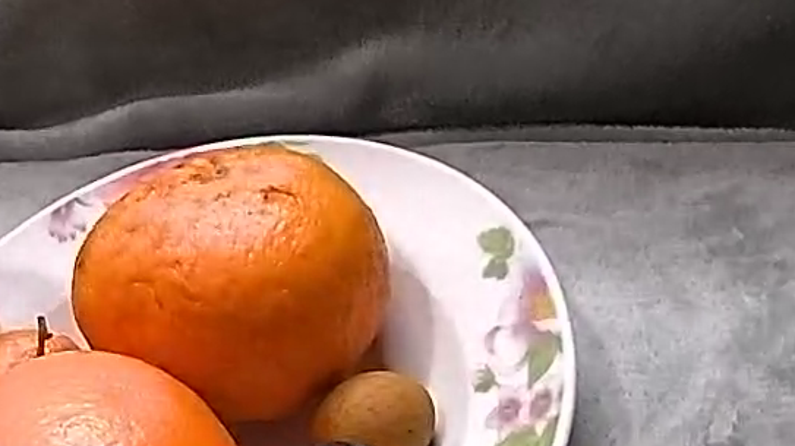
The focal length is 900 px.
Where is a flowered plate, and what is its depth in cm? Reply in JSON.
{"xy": [475, 328], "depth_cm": 21.0}
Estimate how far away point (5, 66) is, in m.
0.342
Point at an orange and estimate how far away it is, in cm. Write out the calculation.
Location: (239, 269)
Opposite edges: (115, 203), (370, 343)
Span in the image = sqrt((370 - 115)^2 + (343 - 203)^2) = 291 px
True span: about 6.6 cm
Distance from the camera = focal length * true span / span in the image = 900 * 6.6 / 291 = 20.4 cm
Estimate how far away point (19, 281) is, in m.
0.254
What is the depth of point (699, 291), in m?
0.225
